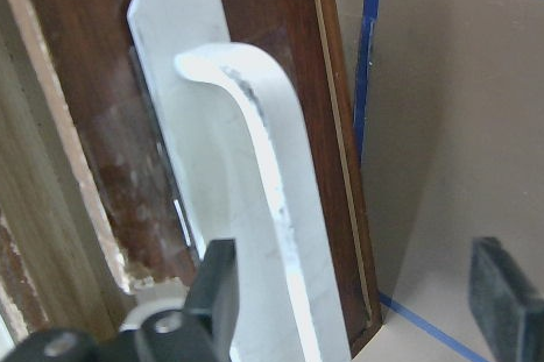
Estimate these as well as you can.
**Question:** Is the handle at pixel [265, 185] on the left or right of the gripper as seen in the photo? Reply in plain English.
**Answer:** Left, that's it.

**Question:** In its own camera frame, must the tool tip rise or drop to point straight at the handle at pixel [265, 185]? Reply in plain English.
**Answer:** Head up to aim at the handle at pixel [265, 185].

